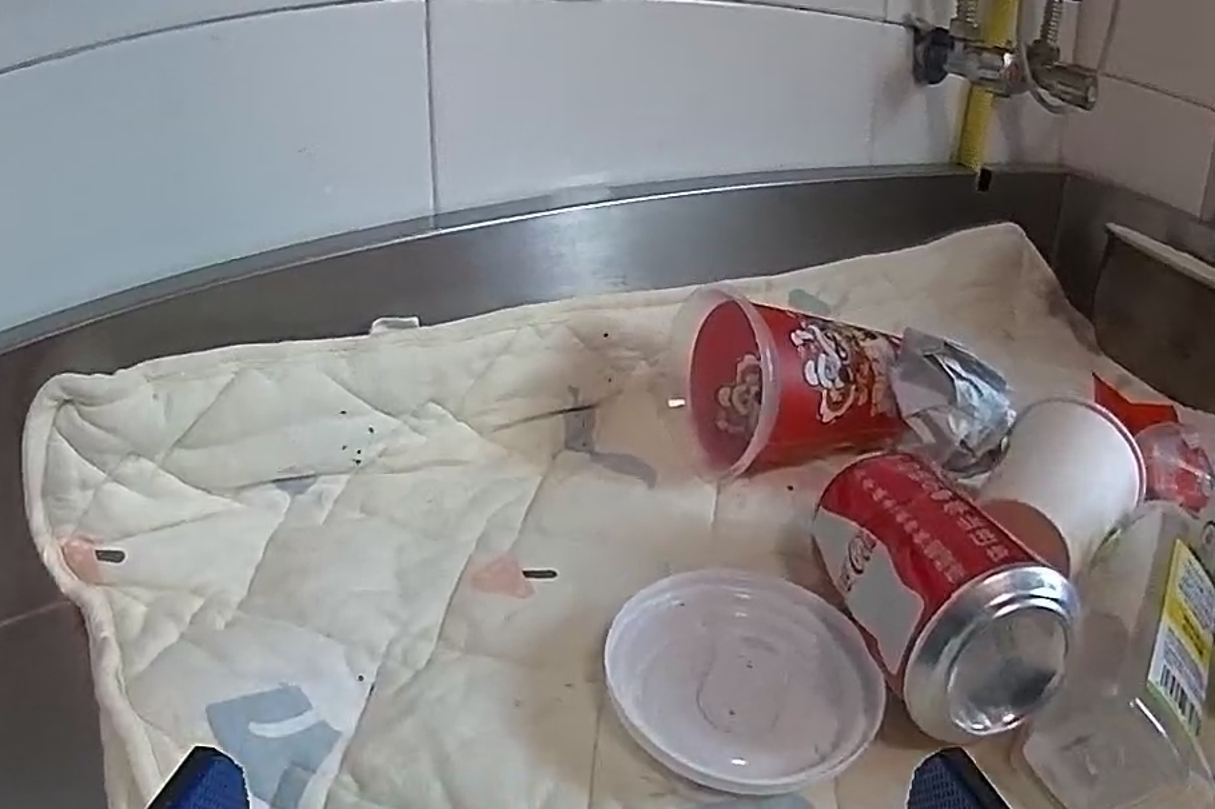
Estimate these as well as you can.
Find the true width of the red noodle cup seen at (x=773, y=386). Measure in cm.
Around 7.1 centimeters.

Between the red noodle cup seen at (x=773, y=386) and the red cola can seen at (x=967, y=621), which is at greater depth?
The red noodle cup.

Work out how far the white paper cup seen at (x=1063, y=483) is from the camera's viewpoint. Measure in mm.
Around 296 millimeters.

